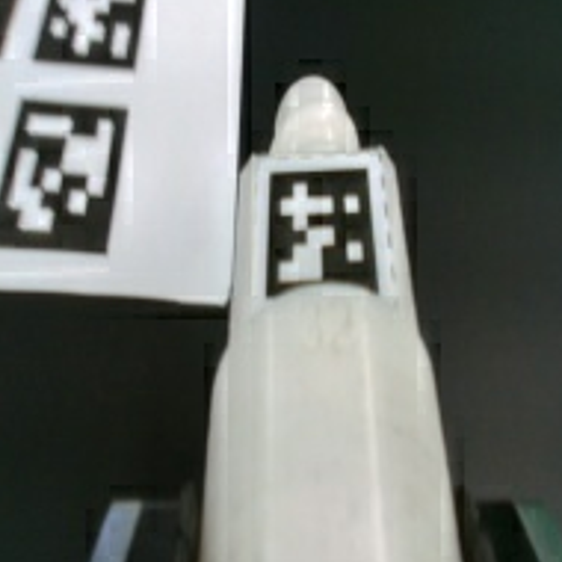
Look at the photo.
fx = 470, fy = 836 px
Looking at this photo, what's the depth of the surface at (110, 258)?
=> ~18.7 cm
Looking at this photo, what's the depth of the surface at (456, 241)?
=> ~19.8 cm
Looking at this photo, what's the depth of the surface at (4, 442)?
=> ~16.0 cm
